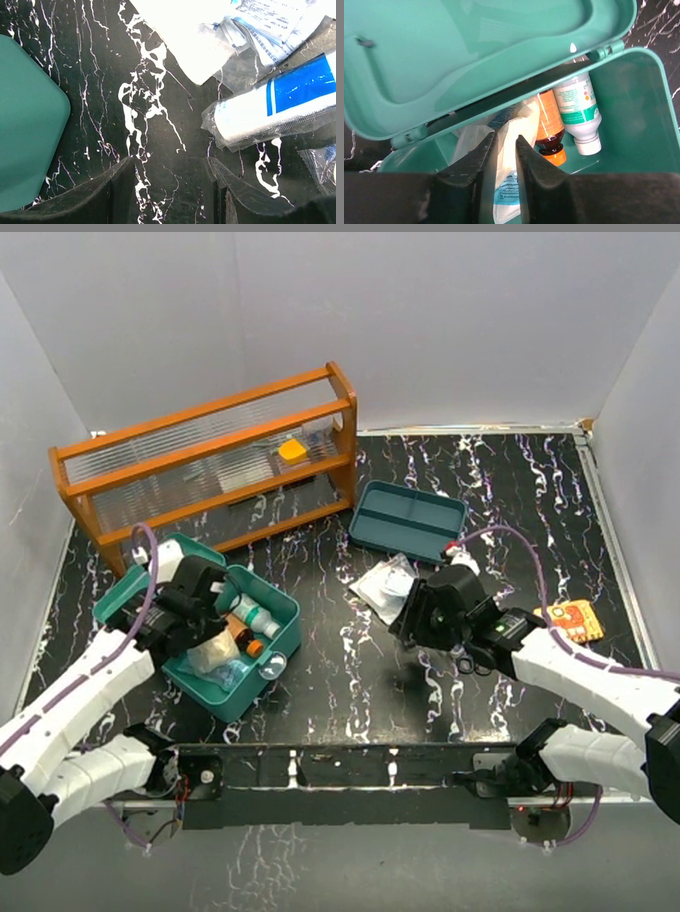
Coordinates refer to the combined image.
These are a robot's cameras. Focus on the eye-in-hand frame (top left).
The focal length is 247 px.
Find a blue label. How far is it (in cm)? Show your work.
Position in the image: (281, 103)
Edges: (291, 70), (303, 103)
Apparent span = √((303 - 291)² + (103 - 70)²) = 35 px
Physical span ≈ 2.1 cm
Distance from the camera = focal length × physical span / apparent span = 247 × 2.1 / 35 = 14.8 cm
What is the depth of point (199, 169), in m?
0.221
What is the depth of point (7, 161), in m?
0.251
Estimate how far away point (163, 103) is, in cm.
22.4
